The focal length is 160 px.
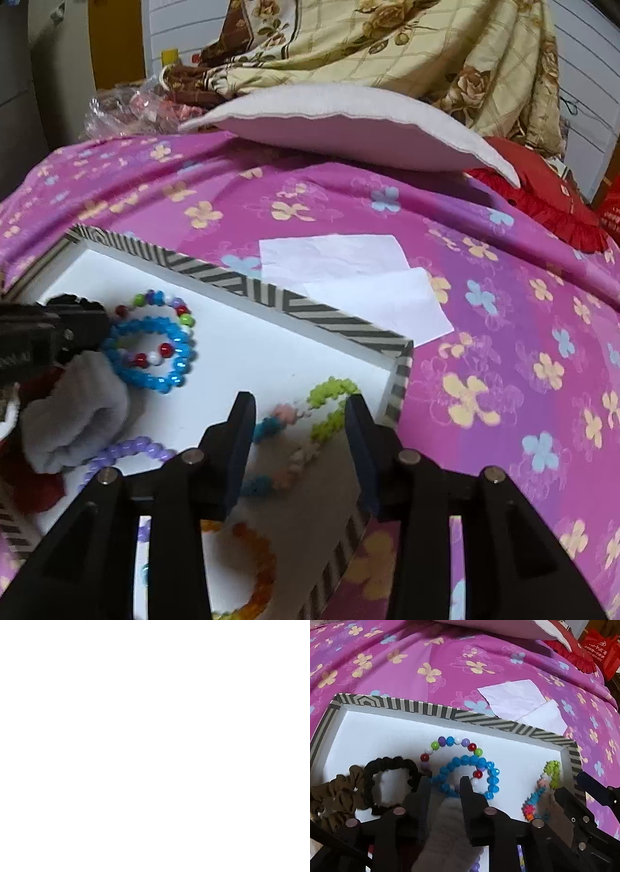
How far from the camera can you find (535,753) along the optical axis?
206 millimetres

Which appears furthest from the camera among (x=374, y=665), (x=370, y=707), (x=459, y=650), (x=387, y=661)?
(x=459, y=650)

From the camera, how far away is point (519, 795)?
0.176 metres

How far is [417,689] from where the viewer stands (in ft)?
0.677

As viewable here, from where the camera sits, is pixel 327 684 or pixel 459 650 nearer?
pixel 327 684

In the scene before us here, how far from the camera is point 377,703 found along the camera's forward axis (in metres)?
0.155

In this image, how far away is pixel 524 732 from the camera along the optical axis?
187 mm

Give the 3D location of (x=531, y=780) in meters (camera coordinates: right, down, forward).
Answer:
(0.087, 0.045, 0.188)

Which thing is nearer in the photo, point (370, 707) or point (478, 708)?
point (370, 707)

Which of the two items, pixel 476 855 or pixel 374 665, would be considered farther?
pixel 374 665

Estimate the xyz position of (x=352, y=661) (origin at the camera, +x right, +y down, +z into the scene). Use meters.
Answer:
(-0.204, -0.158, 0.206)

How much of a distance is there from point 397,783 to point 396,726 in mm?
69

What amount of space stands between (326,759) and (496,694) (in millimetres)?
257

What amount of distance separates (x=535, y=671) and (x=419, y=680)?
0.261 metres

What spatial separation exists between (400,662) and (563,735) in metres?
0.311

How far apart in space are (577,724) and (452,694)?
0.269m

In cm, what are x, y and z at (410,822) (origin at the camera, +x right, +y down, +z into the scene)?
(-2.6, 3.9, 6.9)

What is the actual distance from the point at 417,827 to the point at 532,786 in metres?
0.160

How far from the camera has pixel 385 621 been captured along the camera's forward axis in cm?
27.0

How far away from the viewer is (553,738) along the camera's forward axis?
192mm

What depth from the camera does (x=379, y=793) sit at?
140mm

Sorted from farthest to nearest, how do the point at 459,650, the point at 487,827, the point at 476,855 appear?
the point at 459,650 > the point at 476,855 > the point at 487,827

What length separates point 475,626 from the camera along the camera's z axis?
27.6 cm
